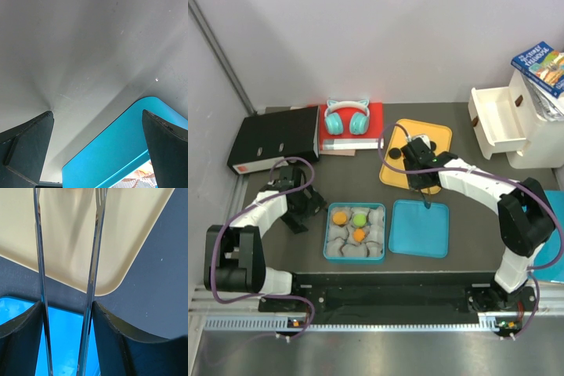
**How far left or right should I steer the arm to line up with the tray at column 64, row 235?**
left 0.6cm

**What is the depth gap between the gripper fingertips and the tray at column 64, row 235, along the approach direction only?**
8.8cm

